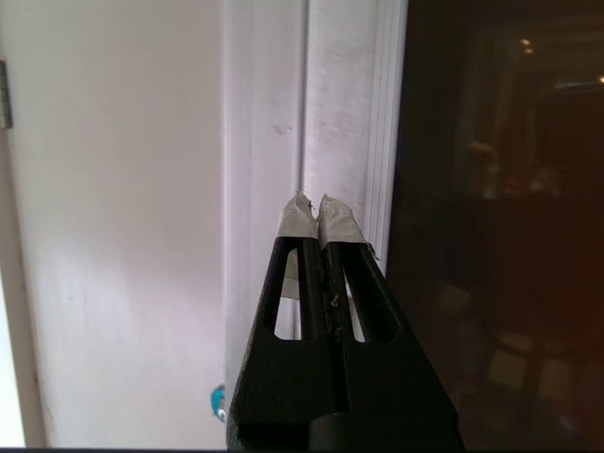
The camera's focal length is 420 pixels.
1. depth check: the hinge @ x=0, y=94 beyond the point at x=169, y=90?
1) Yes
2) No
1
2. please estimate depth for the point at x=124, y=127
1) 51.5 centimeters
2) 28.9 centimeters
1
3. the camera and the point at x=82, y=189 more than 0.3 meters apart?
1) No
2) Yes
2
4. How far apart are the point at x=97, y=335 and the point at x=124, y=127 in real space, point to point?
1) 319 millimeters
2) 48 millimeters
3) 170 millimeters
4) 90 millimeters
1
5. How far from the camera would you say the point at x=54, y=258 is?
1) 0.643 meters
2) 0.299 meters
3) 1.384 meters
1
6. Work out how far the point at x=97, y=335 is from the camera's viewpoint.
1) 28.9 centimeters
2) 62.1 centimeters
2
